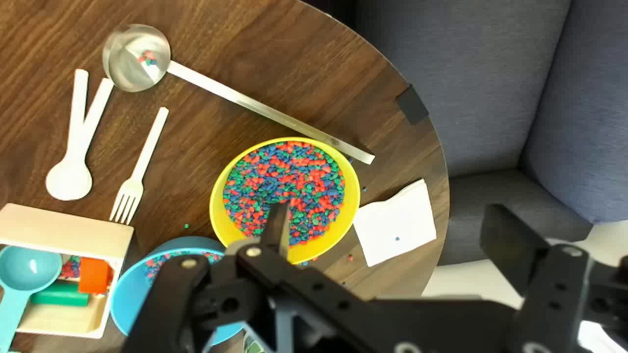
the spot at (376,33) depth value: 1041 mm
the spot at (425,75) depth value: 1138 mm
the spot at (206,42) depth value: 375 mm
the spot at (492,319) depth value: 89 mm
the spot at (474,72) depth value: 1172 mm
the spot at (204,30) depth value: 369 mm
